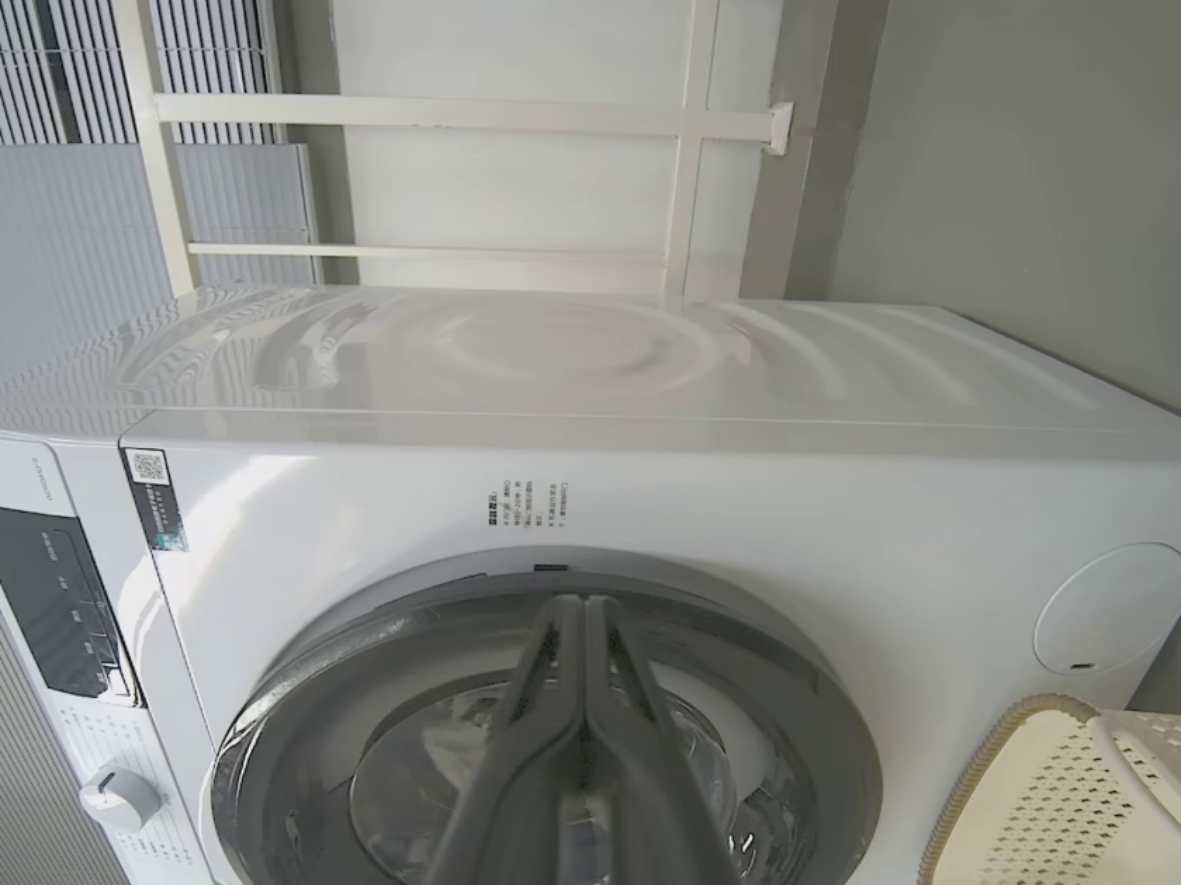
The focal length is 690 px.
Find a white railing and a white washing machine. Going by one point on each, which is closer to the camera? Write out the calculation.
White railing: pixel (685, 121), depth ≈ 99.7 cm
White washing machine: pixel (291, 489), depth ≈ 38.8 cm
Comparison: 38.8 < 99.7
Answer: white washing machine
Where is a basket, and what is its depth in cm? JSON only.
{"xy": [1154, 873], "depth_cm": 48.0}
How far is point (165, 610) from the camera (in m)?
0.427
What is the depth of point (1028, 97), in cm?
63.4
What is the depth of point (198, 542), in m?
0.403
